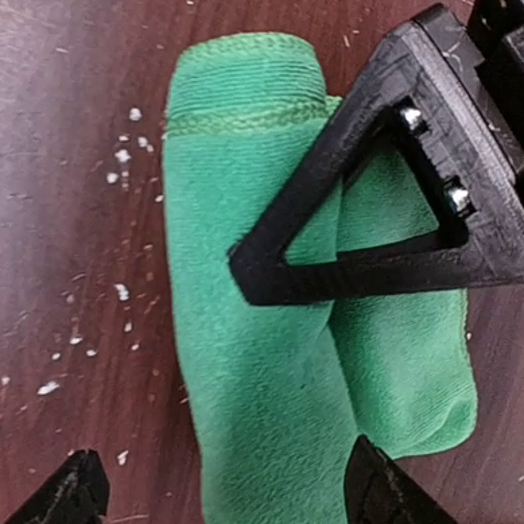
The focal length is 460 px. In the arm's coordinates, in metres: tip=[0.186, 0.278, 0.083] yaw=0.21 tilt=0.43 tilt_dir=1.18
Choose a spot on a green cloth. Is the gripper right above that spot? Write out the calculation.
Green cloth: pixel (287, 381)
Going straight down, the gripper lands at: (195, 407)
Gap right in the picture ≈ 0.024 m
Gap up in the picture ≈ 0.009 m
Picture right, in the arm's axes = (cos(yaw), sin(yaw)) = (cos(0.21), sin(0.21)) = (0.978, 0.208)
Picture up, in the arm's axes = (-sin(yaw), cos(yaw)) = (-0.208, 0.978)
Move = gap right * picture right + gap up * picture up = 0.024 * (0.978, 0.208) + 0.009 * (-0.208, 0.978) = (0.022, 0.014) m
Target = tip + move = (0.186, 0.278) + (0.022, 0.014) = (0.208, 0.292) m
Length of the move = sqrt(0.022^2 + 0.014^2) = 0.026 m
Lined up (within 0.02 m)? 0.026 >= 0.02, so no
